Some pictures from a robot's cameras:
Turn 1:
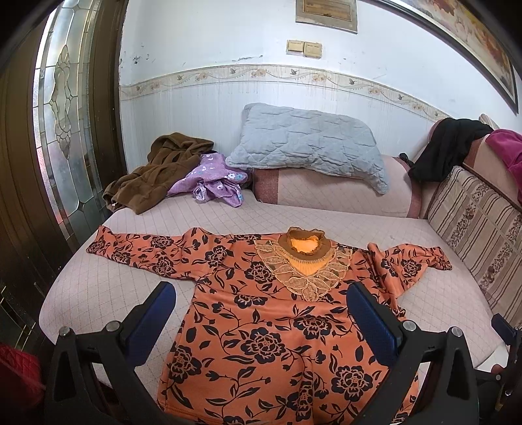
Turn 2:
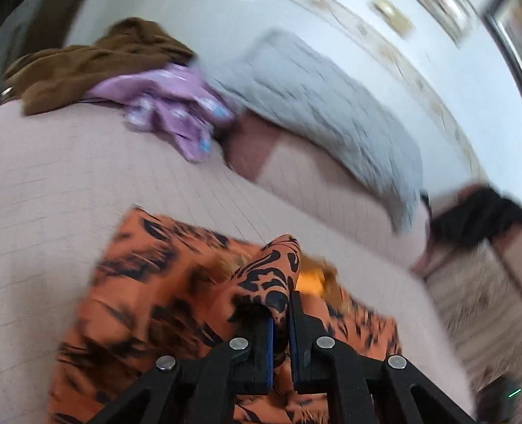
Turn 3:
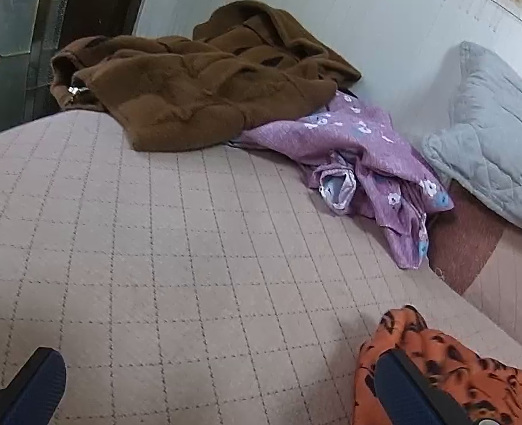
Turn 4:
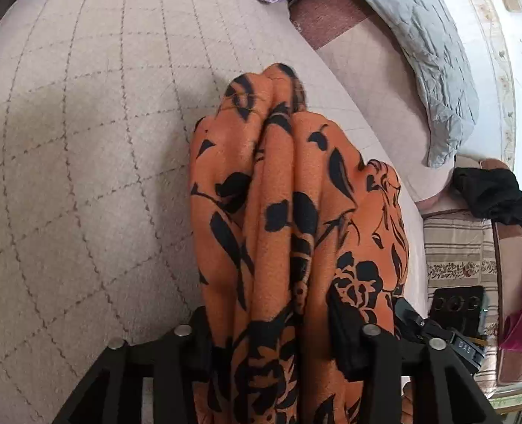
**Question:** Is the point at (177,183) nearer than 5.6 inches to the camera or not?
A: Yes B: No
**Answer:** A

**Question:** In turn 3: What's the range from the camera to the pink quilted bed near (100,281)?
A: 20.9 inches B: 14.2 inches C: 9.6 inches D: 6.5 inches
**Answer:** C

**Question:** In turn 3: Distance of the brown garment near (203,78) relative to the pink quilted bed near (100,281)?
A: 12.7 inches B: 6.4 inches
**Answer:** A

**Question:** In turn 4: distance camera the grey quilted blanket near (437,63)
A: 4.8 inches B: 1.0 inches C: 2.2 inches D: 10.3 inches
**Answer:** D

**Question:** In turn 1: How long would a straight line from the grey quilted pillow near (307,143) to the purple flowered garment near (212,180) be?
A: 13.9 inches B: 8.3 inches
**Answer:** A

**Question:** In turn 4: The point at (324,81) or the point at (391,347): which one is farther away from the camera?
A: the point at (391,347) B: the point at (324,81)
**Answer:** B

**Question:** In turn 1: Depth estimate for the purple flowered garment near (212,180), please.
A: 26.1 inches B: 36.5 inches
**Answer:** A

